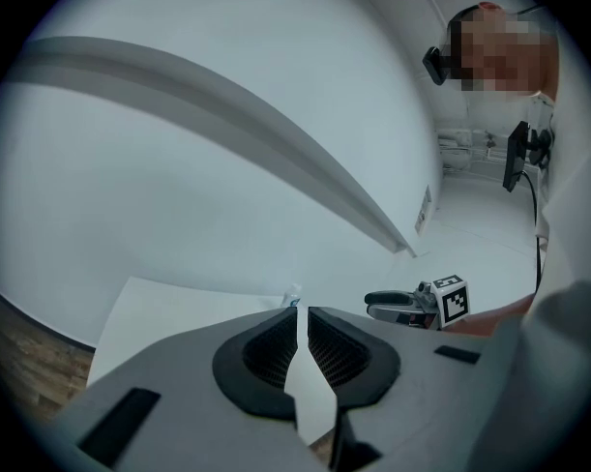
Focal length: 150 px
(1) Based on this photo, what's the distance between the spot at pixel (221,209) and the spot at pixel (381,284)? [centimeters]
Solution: 196.1 centimeters
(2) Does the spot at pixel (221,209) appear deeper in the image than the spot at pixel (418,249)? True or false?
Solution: False
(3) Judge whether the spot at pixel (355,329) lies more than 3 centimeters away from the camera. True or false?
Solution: True
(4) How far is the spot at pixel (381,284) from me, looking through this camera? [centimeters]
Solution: 167.4 centimeters
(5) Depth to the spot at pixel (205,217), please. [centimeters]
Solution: 52.0 centimeters
